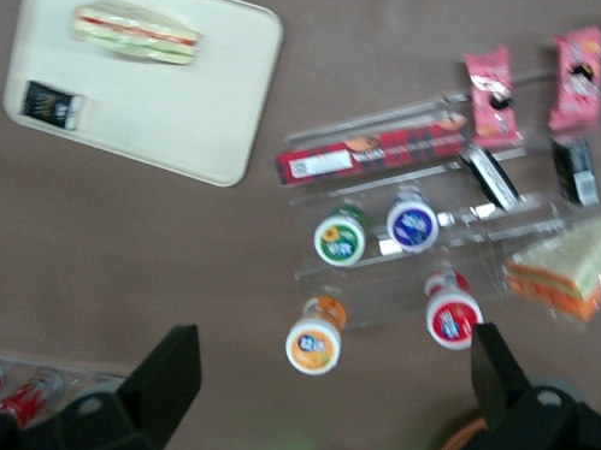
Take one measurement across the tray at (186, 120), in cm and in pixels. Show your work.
Physical size ~ 38.9 cm
Edges: (17, 29), (262, 103)
Size in pixels = sqrt((262 - 17)**2 + (103 - 29)**2) = 256 px
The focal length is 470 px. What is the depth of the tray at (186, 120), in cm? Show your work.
Depth = focal length * physical size / size in pixels = 470 * 38.9 / 256 = 71.4 cm
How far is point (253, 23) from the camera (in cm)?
66.3
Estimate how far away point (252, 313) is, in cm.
71.2
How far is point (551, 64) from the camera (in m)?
0.644
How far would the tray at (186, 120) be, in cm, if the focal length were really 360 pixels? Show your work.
Depth = focal length * physical size / size in pixels = 360 * 38.9 / 256 = 54.7 cm
